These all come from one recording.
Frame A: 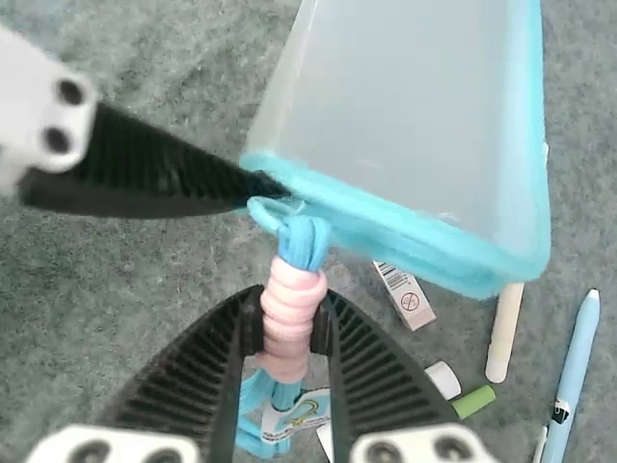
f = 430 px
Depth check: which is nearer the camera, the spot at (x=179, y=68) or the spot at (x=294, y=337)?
The spot at (x=294, y=337)

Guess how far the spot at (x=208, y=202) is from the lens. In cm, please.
13.2 cm

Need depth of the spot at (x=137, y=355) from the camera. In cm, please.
23.1 cm

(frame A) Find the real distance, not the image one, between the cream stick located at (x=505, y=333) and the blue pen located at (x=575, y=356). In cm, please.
4.7 cm

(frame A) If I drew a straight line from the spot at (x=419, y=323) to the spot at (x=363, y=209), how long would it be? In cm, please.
10.5 cm

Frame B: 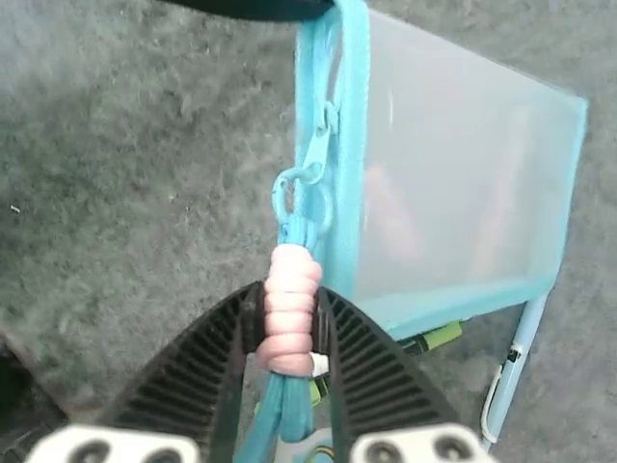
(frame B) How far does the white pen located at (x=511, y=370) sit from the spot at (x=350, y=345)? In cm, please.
22.8 cm

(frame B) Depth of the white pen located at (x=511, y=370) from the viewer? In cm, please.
29.0 cm

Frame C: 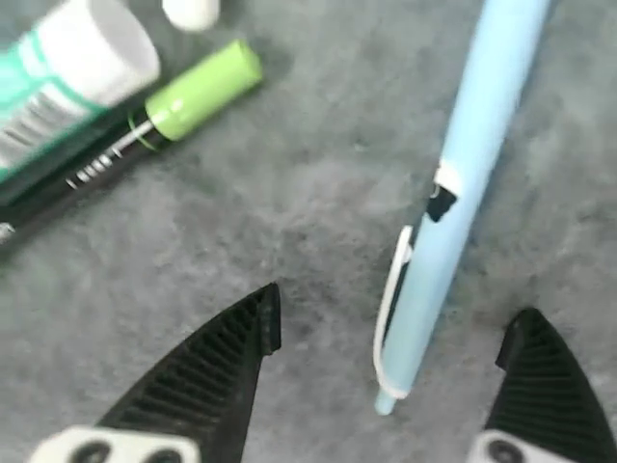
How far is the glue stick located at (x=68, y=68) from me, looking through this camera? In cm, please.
8.4 cm

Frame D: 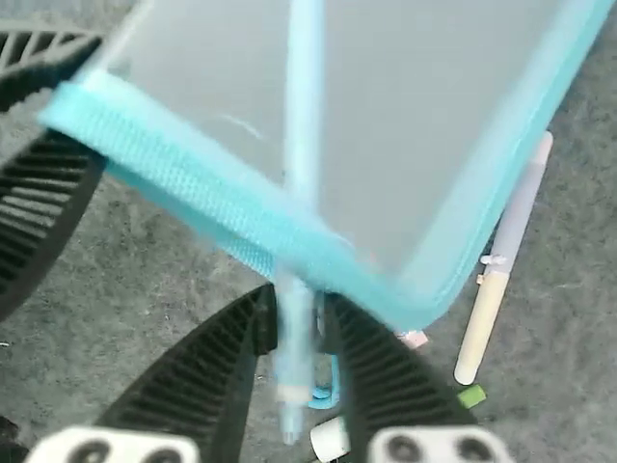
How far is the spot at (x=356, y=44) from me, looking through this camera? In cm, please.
17.6 cm

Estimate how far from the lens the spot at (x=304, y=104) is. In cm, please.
14.9 cm

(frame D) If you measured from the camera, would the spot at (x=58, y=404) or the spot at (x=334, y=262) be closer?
The spot at (x=334, y=262)

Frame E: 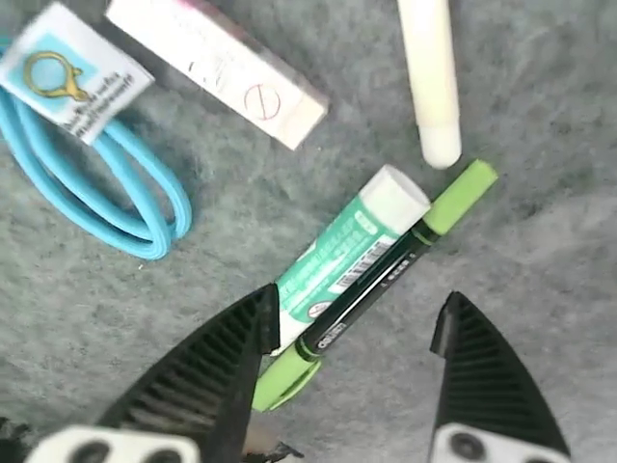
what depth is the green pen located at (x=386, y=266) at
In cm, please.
15.0 cm

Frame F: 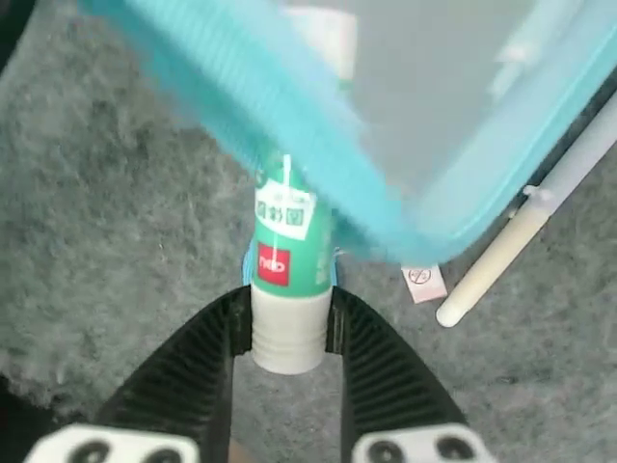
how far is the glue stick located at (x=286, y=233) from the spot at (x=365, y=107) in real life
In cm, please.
9.2 cm

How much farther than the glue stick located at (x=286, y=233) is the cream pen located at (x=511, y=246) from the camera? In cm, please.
8.7 cm

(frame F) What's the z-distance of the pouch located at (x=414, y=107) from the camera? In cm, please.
18.1 cm

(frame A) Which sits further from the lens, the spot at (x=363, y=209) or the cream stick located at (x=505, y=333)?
The cream stick located at (x=505, y=333)

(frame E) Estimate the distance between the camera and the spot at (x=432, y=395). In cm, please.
19.7 cm

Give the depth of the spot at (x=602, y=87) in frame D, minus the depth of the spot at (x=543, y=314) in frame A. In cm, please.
-5.7 cm

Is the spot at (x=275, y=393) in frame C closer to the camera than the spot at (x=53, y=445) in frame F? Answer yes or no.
No

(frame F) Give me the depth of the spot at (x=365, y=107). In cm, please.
18.1 cm

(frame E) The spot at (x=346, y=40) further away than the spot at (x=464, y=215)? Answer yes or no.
No

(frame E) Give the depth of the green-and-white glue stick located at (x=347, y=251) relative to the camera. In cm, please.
13.9 cm

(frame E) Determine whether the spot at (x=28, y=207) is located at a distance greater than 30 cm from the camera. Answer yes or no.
No

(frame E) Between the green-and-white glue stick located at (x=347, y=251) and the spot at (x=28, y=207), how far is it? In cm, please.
11.5 cm

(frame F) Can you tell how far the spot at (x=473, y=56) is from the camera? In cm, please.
17.4 cm

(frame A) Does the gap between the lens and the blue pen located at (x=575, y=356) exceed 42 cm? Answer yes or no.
No

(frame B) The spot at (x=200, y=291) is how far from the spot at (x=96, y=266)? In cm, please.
5.9 cm

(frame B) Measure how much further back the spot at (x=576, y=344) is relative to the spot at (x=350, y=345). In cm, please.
19.9 cm

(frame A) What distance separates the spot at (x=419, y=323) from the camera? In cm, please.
23.7 cm

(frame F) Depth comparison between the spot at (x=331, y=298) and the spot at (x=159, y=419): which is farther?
The spot at (x=331, y=298)

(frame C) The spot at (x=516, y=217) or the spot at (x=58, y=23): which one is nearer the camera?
The spot at (x=58, y=23)

